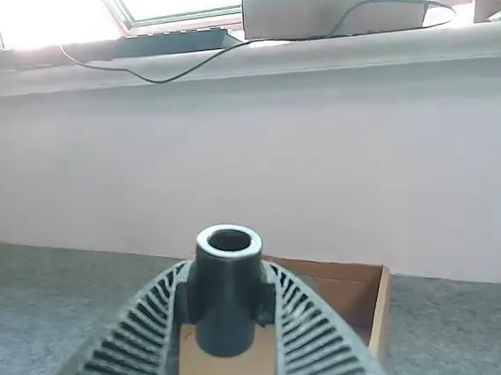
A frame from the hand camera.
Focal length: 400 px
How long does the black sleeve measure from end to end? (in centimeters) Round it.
4
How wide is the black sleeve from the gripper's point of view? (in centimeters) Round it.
2
